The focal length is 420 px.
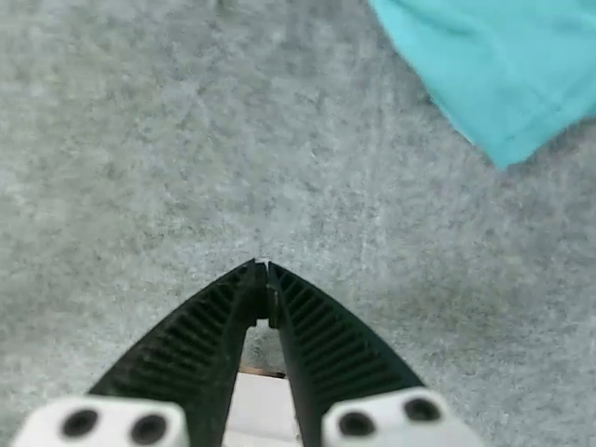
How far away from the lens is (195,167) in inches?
9.15

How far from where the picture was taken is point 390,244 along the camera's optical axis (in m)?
0.24

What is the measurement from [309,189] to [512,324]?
15.2cm

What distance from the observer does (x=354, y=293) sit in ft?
0.84

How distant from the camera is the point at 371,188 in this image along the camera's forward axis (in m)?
0.23

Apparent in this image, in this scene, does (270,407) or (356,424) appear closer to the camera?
(356,424)

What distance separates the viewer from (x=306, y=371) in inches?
3.63

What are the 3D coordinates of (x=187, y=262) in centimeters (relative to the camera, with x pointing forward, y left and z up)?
(25.2, 6.3, -2.6)

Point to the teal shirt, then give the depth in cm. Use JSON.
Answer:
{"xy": [503, 65], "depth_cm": 17.7}

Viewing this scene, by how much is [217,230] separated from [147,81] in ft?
0.29

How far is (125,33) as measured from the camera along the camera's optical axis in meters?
0.21

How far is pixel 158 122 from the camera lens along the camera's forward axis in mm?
224

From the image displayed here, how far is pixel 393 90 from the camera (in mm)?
217

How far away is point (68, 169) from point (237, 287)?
0.534 ft

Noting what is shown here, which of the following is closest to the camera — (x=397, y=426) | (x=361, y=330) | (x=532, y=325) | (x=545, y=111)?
(x=397, y=426)

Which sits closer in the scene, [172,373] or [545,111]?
[172,373]

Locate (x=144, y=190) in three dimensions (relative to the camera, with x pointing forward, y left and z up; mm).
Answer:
(238, 83, 16)

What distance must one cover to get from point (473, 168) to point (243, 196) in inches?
4.99
